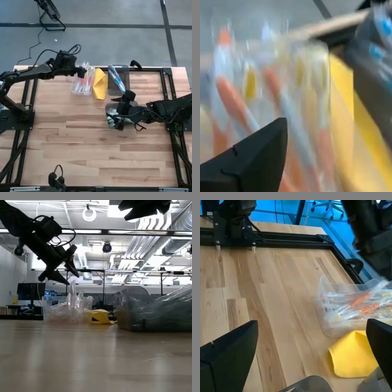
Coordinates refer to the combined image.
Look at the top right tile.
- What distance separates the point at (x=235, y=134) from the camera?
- Somewhere near 16.9 centimeters.
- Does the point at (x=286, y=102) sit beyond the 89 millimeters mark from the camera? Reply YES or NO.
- YES
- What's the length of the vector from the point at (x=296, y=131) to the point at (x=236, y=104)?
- The distance is about 6.1 centimeters.
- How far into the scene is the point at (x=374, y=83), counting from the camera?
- Roughly 28.3 centimeters from the viewpoint.
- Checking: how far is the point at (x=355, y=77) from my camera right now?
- Estimated at 30.5 centimeters.
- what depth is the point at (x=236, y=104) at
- 15.2 centimeters, roughly.
